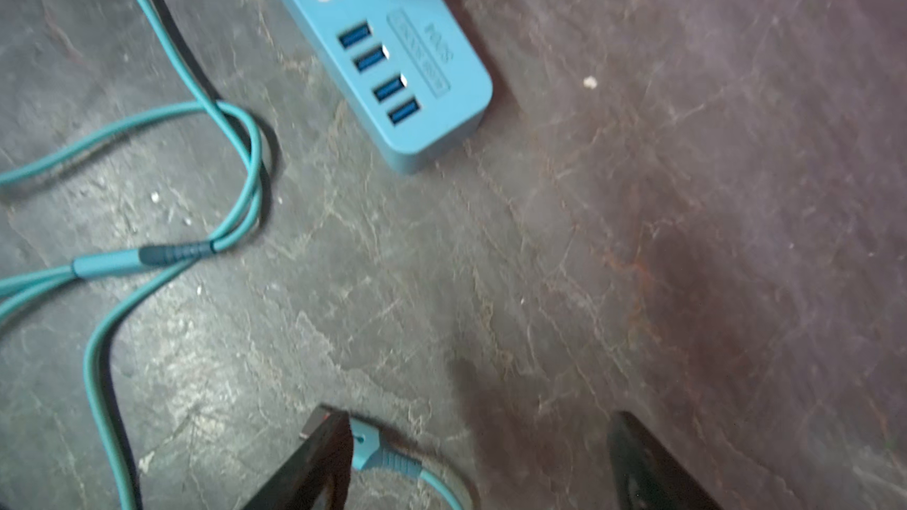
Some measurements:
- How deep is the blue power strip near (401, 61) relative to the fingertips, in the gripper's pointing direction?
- 3.4 in from the fingertips.
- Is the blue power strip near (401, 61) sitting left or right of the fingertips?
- I'd say left.
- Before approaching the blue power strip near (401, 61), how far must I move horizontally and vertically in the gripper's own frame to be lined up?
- Go 1.3 in left and 3.3 in up.
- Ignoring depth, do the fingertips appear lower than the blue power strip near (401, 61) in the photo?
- Yes.
